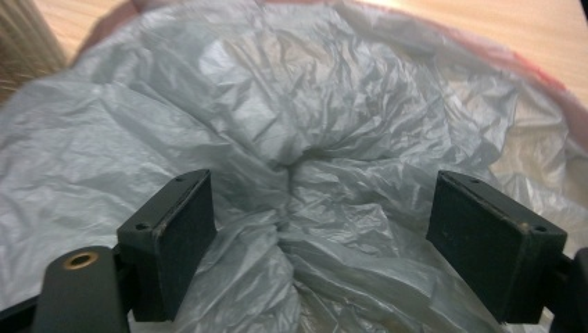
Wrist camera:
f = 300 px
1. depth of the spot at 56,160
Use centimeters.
about 10.3 cm
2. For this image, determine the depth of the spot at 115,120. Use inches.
about 4.7 in
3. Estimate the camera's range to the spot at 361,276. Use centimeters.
about 9.1 cm
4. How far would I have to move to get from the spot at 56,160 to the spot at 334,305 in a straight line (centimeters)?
about 10.5 cm
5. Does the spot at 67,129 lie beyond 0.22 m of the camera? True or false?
false
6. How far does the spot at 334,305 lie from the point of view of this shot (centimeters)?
about 9.3 cm
